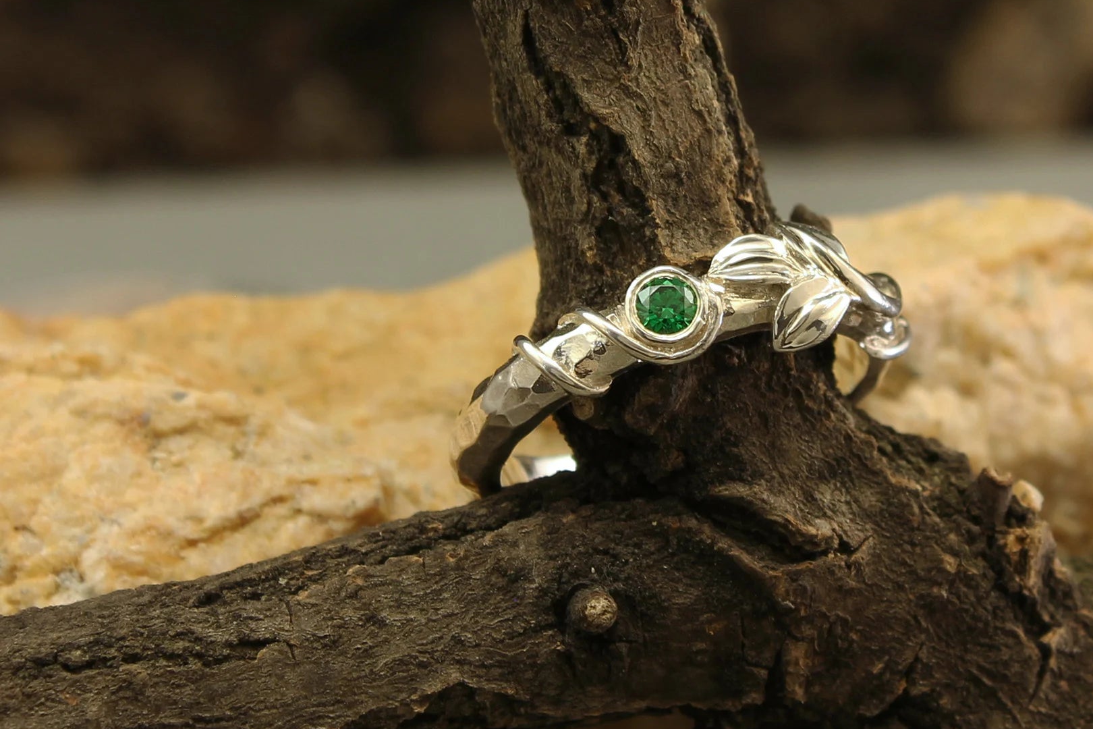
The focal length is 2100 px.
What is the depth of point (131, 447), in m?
0.105
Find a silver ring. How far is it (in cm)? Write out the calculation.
Position in the image: (681, 331)
Opposite edges: (461, 412), (884, 273)
Span in the image = sqrt((884 - 461)^2 + (412 - 273)^2) = 445 px
True span: about 2.0 cm
Distance from the camera = focal length * true span / span in the image = 2100 * 2.0 / 445 = 9.4 cm
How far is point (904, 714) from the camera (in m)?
0.098
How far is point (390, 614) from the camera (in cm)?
9.2
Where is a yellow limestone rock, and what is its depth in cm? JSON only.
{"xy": [1048, 365], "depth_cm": 12.3}
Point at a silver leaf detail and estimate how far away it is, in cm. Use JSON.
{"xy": [756, 260], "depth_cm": 9.3}
